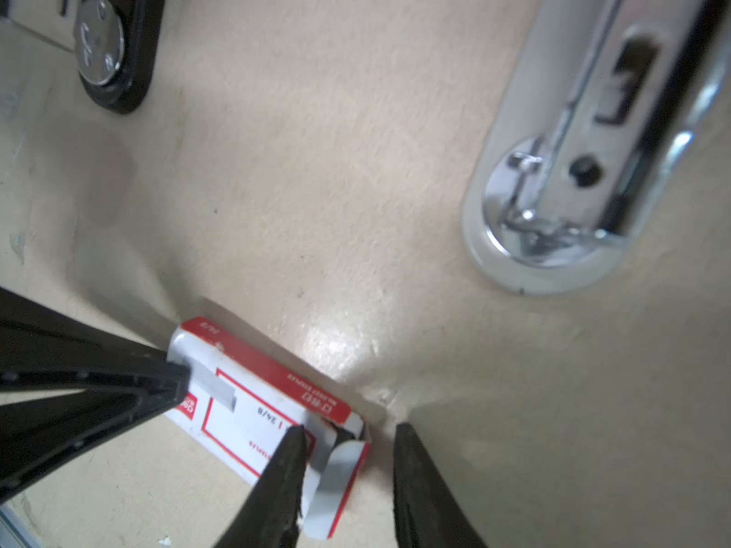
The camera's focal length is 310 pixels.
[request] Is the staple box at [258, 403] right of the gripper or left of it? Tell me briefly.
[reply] Left, as far as I can tell.
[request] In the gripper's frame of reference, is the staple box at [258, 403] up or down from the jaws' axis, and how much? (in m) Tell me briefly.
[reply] About 0.003 metres up.
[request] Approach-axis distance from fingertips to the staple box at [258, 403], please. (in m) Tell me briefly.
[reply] I'd say 0.013 metres.
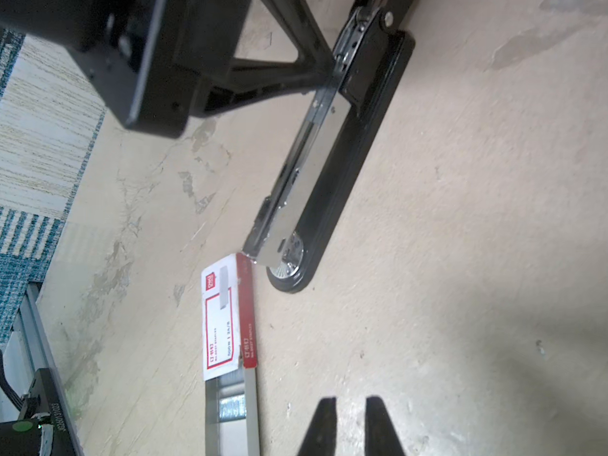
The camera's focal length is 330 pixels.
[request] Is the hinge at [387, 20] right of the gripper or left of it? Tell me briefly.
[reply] Right, as far as I can tell.
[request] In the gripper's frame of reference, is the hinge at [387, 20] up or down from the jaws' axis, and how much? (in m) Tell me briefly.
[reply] About 0.102 metres up.
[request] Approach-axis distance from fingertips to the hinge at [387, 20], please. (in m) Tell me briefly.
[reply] I'd say 0.136 metres.
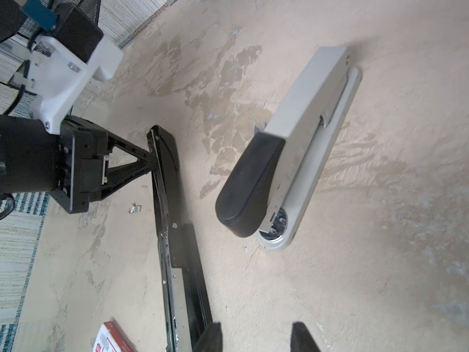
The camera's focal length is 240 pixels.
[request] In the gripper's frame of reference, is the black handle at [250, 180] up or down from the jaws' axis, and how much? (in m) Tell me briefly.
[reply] About 0.032 metres up.
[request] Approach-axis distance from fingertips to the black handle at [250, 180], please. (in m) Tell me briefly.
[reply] I'd say 0.079 metres.
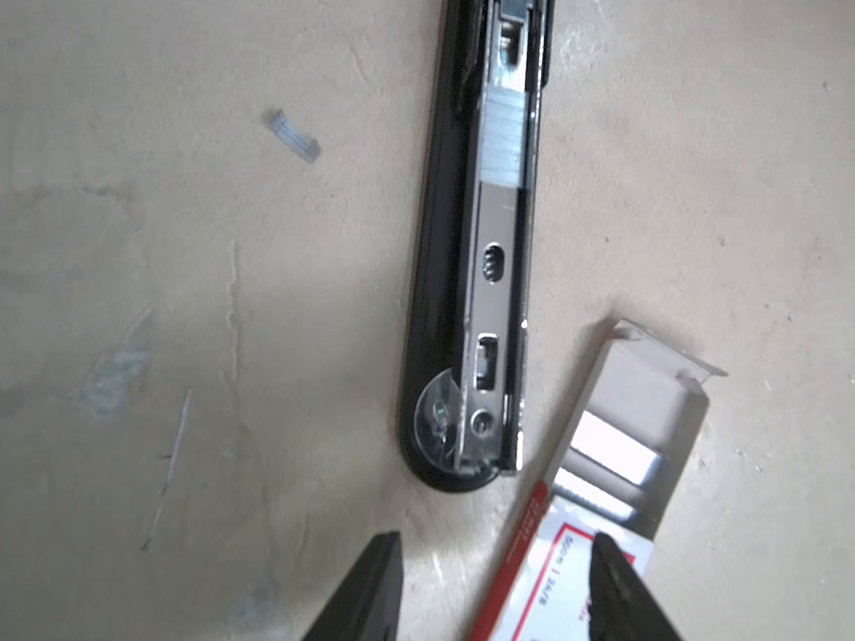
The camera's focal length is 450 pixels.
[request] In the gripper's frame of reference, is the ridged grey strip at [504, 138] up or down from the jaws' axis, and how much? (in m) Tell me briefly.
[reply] About 0.071 metres up.
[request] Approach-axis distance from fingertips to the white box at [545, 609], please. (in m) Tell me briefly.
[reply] I'd say 0.018 metres.
